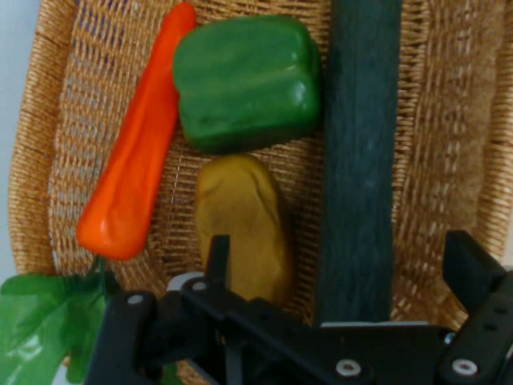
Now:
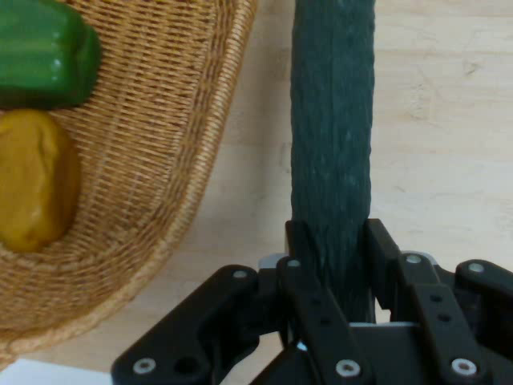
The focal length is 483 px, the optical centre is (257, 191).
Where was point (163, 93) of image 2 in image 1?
hidden
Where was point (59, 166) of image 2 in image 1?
[281, 217]
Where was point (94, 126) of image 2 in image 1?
[294, 162]
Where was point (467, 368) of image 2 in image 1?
on the gripper
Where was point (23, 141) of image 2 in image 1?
[241, 193]
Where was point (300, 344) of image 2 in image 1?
on the gripper
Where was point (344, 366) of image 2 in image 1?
on the gripper
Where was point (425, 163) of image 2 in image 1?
out of view
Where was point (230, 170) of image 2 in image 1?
hidden
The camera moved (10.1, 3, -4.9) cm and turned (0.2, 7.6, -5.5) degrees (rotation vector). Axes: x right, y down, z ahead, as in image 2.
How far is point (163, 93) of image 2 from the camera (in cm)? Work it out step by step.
In image 1: hidden, so can't triangulate
Estimated depth ~ 34.4 cm
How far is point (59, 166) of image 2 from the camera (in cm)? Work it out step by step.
In image 1: (281, 217)
Lens distortion: small
Corrected for the turn = (281, 217) rotated by (-0.2, -7.6, 5.5) degrees = (214, 218)
Disparity in x = 214 - 59 = 155 px
Pixels from centre = 214 - 257 = -43 px
Depth = (focal length * move right - pixels from centre * move ahead) / disparity = (483 * 10.1 - (-43) * (-4.9)) / 155 = (4878.3 - 210.7) / 155 = 4667.6 / 155 = 30.1 cm
